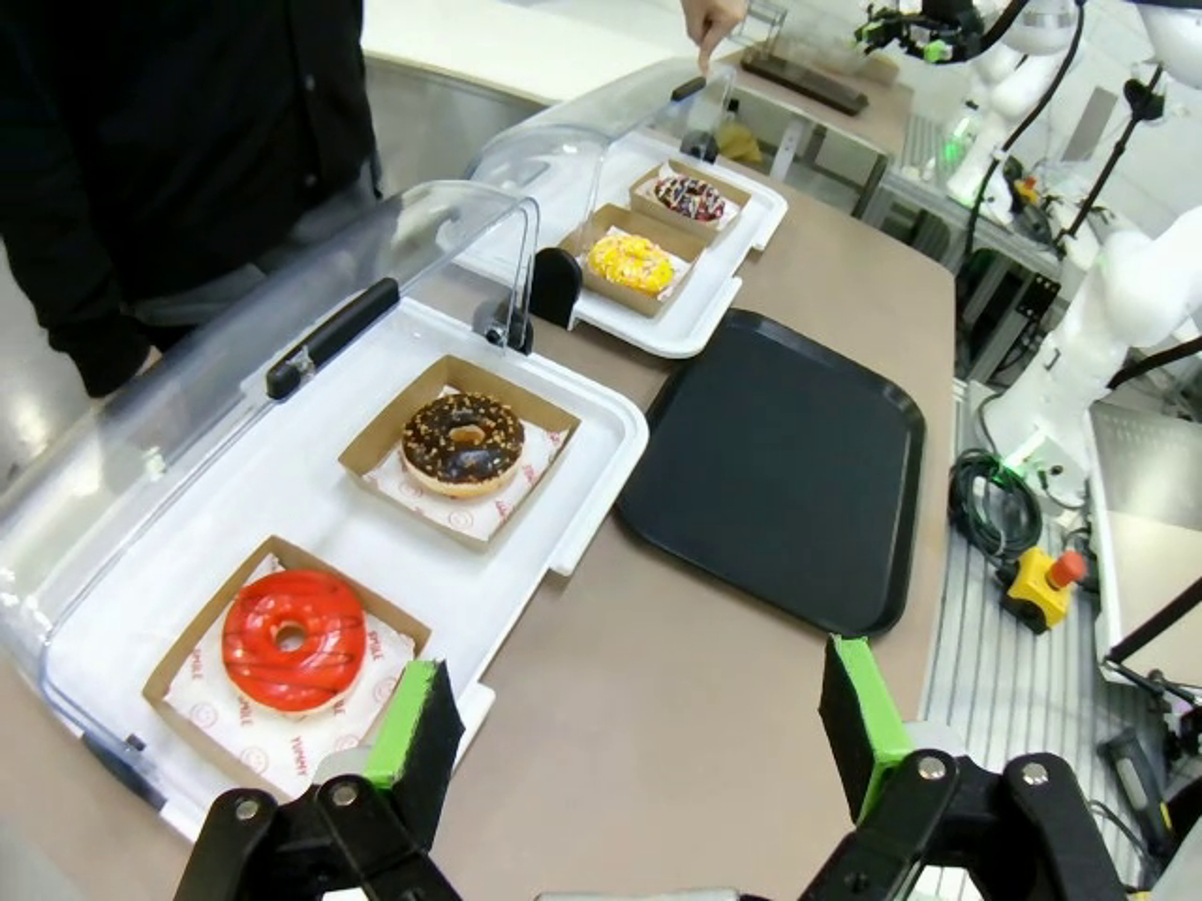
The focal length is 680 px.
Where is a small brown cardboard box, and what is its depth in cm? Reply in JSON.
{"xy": [290, 554], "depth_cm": 41.7}
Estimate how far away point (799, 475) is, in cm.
59.9
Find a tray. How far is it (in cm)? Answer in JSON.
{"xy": [774, 479], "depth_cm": 59.0}
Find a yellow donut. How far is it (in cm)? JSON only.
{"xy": [628, 261], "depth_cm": 69.4}
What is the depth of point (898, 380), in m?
0.731
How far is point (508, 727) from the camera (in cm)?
40.5
